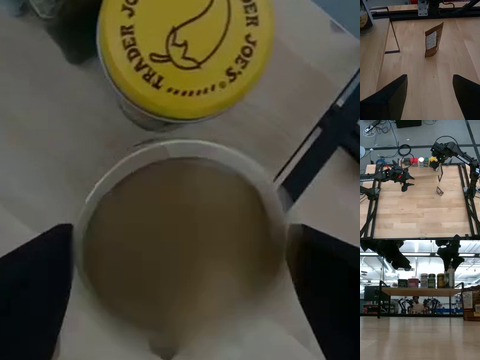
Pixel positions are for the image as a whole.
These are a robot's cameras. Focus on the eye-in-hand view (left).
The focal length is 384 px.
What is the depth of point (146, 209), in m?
0.11
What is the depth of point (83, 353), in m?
0.37
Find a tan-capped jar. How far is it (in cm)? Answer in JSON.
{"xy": [180, 236], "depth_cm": 10.9}
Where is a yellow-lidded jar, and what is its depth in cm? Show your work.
Position in the image: (184, 32)
Edges: (96, 41), (272, 41)
Apparent size = 272 − 96 = 176 px
Physical size ≈ 4.7 cm
Distance = focal length × physical size / apparent size = 384 × 4.7 / 176 = 10.3 cm
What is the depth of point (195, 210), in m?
0.11
